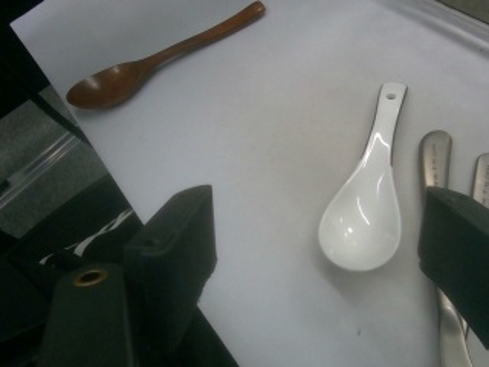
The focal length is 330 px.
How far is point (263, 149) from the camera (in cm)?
23.1
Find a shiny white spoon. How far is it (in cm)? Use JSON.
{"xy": [359, 227], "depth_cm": 18.4}
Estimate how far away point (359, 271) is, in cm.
18.4
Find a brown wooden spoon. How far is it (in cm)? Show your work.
Location: (106, 87)
Edges: (72, 104), (249, 24)
Size in pixels = sqrt((249 - 72)^2 + (104 - 24)^2) = 194 px
Physical size ≈ 16.4 cm
Distance = focal length * physical size / size in pixels = 330 * 16.4 / 194 = 27.9 cm
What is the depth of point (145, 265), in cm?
6.5
